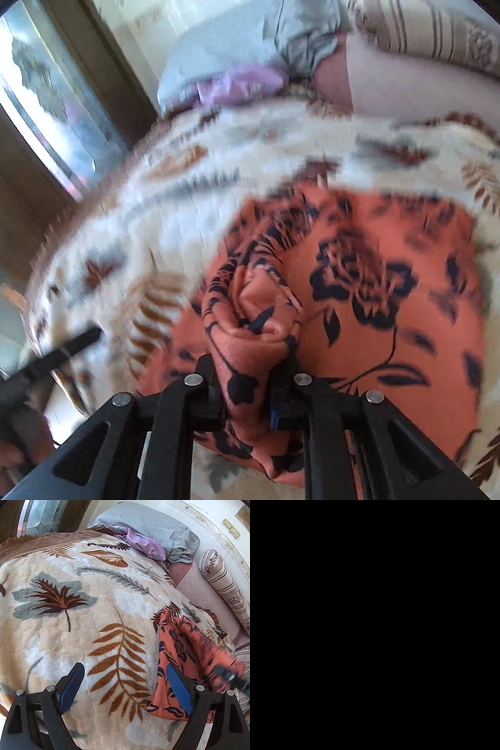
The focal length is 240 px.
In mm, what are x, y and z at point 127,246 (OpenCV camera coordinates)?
(-187, -8, 326)

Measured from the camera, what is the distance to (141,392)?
0.173m

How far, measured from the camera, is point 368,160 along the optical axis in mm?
306

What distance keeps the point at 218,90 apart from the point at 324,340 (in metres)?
0.566

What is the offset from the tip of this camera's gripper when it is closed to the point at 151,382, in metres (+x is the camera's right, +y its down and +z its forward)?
(-0.087, 0.070, 0.048)

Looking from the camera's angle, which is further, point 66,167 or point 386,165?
point 66,167

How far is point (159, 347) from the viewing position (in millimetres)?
209

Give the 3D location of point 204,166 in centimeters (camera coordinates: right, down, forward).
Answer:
(-8.0, -15.0, 40.1)

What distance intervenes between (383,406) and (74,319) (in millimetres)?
373

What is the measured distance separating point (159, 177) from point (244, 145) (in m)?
0.179

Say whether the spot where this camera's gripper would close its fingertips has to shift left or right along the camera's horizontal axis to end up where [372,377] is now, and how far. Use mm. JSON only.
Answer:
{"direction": "right", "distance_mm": 91}

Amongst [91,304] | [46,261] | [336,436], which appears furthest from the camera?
[46,261]

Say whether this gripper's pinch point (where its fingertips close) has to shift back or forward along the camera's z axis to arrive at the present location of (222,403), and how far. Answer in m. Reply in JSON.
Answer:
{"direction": "back", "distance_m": 0.054}

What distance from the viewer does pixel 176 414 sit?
2.26 inches

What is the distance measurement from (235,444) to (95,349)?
20.8cm

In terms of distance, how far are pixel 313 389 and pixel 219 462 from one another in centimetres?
15.0

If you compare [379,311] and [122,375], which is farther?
[122,375]

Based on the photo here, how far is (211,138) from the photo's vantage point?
468 millimetres

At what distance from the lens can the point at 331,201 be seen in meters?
0.252

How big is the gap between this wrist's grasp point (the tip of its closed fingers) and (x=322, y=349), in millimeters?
68

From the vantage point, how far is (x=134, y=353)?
0.211 metres

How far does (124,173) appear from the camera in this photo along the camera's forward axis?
520 mm

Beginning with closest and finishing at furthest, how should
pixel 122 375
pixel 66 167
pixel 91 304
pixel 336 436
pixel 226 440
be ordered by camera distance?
pixel 336 436
pixel 226 440
pixel 122 375
pixel 91 304
pixel 66 167

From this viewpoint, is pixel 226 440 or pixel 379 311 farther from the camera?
pixel 379 311

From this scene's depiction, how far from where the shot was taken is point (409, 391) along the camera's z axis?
0.117 metres

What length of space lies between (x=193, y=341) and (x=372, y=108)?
0.552 m

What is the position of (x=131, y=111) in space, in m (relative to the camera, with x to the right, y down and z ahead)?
(-0.534, -0.649, 0.851)
